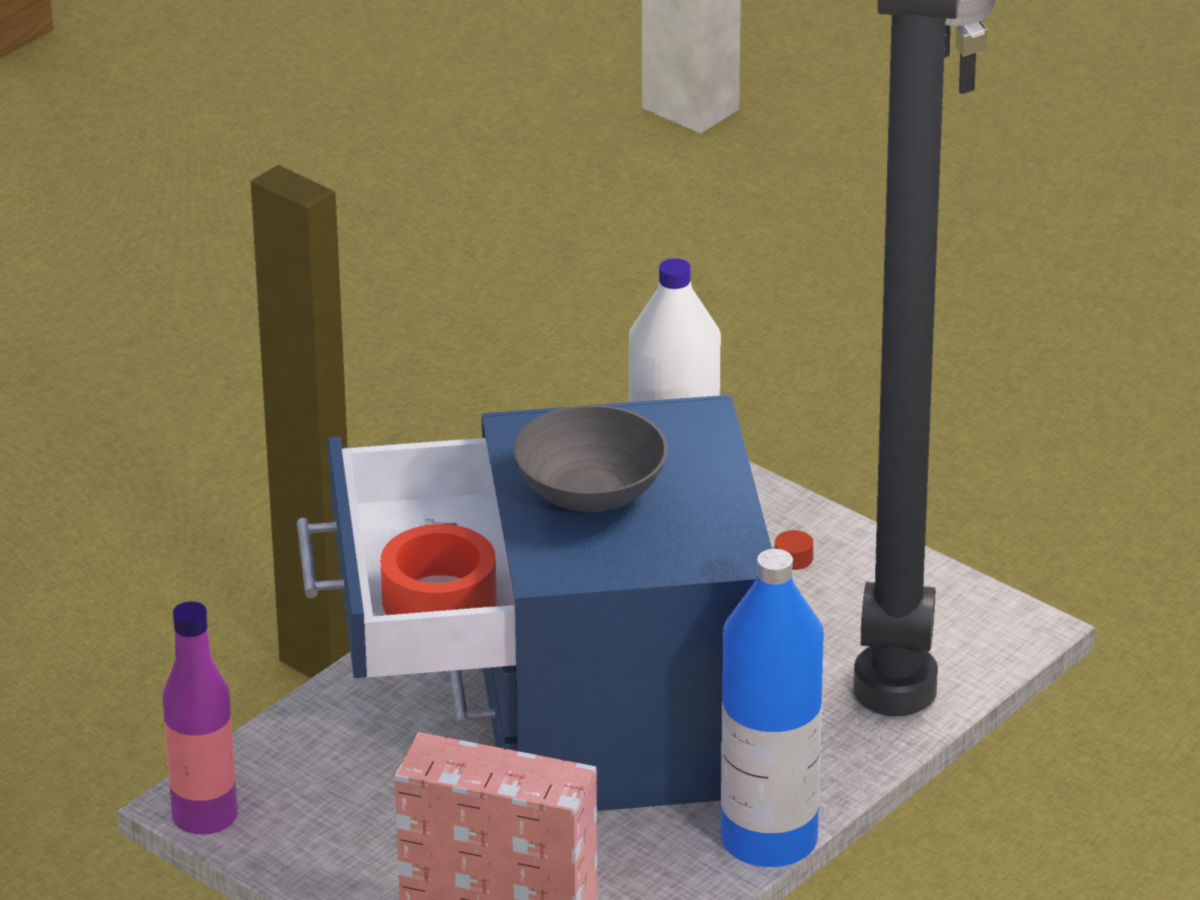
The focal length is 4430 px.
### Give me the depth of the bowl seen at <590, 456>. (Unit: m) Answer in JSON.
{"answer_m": 4.05}

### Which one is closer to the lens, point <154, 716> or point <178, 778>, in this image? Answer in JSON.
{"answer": "point <178, 778>"}

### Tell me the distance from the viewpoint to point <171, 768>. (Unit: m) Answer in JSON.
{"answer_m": 3.99}

